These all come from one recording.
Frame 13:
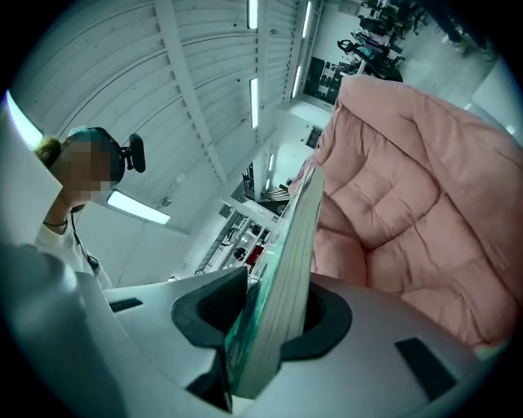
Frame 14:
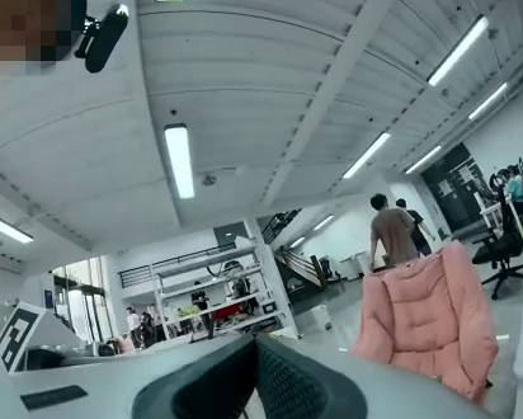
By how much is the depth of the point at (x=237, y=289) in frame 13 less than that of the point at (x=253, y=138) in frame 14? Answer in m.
2.47 meters
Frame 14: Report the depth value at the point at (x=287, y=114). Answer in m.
2.38 meters
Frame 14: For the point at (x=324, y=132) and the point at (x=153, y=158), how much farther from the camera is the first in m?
0.78 meters
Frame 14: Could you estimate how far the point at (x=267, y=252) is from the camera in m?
3.72 meters
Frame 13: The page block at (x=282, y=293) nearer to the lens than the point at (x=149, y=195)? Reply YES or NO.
YES
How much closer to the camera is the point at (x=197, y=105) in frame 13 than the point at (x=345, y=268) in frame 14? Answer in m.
3.04 meters
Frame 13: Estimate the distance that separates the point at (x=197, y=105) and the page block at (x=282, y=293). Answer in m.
2.27 meters
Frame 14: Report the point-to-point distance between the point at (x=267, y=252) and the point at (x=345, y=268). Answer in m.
2.18 meters
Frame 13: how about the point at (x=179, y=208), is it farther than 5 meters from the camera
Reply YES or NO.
NO
